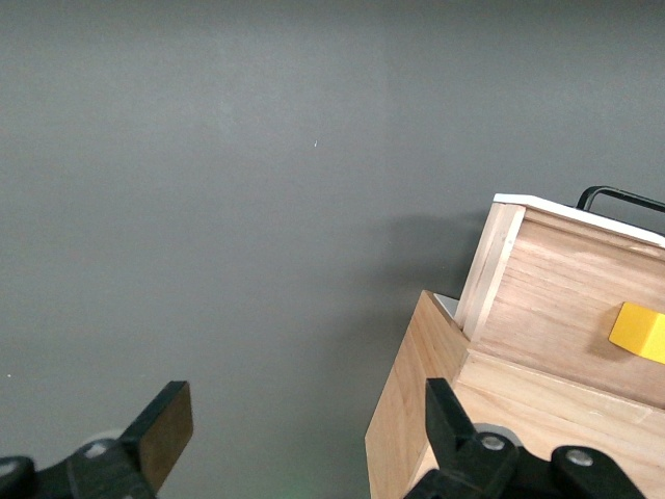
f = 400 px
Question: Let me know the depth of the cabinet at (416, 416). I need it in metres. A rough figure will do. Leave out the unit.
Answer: 0.45

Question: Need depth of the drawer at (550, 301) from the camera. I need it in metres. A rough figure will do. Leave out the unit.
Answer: 0.45

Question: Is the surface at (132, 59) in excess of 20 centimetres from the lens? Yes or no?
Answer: yes

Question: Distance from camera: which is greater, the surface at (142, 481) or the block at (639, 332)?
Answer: block at (639, 332)

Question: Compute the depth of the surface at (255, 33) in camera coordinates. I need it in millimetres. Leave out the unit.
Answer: 510

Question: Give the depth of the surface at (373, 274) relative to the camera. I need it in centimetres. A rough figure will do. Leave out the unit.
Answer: 58

